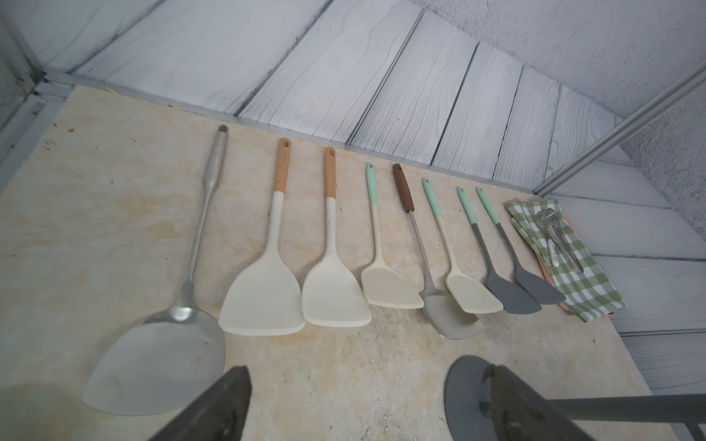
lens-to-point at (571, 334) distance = 0.54 m
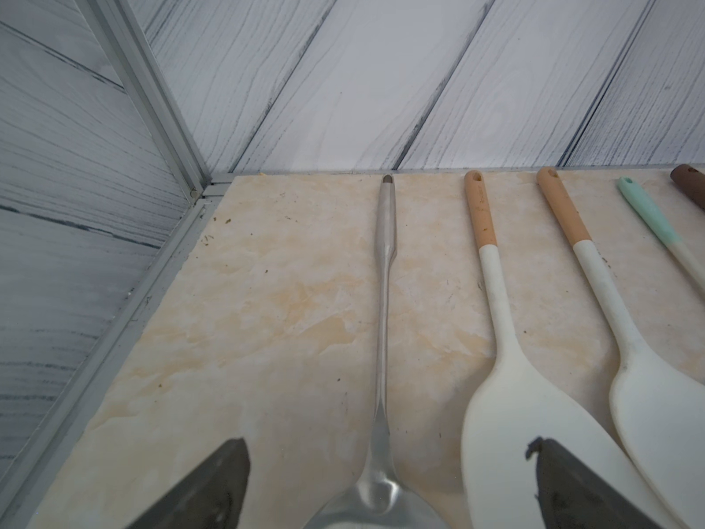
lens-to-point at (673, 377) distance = 0.17 m
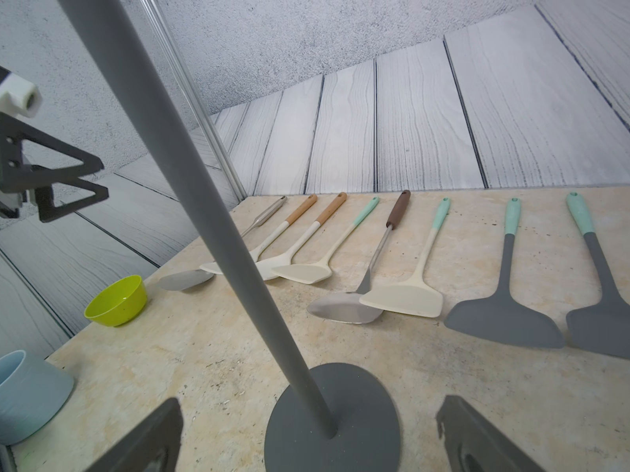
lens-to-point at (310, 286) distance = 0.42 m
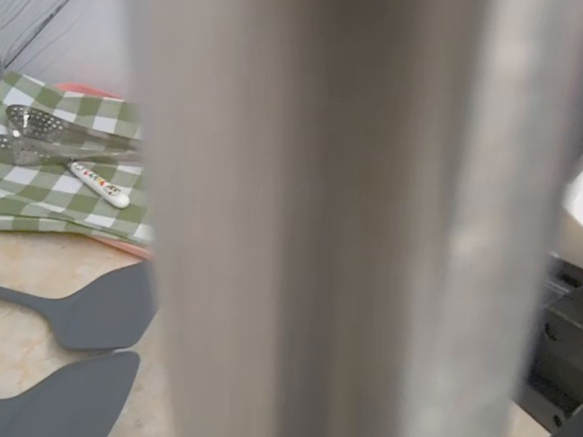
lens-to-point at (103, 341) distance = 0.41 m
